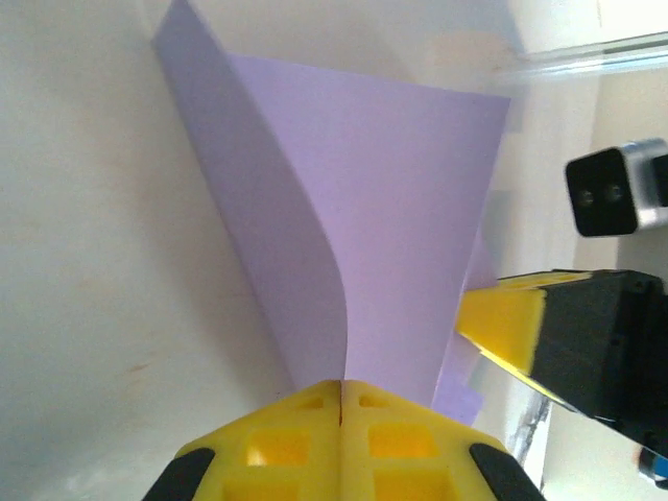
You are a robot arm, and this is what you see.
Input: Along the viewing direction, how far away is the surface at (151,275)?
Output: 90 millimeters
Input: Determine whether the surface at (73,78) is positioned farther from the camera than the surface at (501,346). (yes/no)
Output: no
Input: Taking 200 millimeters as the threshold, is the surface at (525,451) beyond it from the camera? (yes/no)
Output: yes
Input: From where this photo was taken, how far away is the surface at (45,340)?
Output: 75 millimeters
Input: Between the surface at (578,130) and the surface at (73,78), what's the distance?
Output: 611 millimeters
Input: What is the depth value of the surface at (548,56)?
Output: 361 millimeters
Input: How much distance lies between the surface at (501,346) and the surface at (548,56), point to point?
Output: 313 millimeters
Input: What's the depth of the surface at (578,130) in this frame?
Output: 542 millimeters
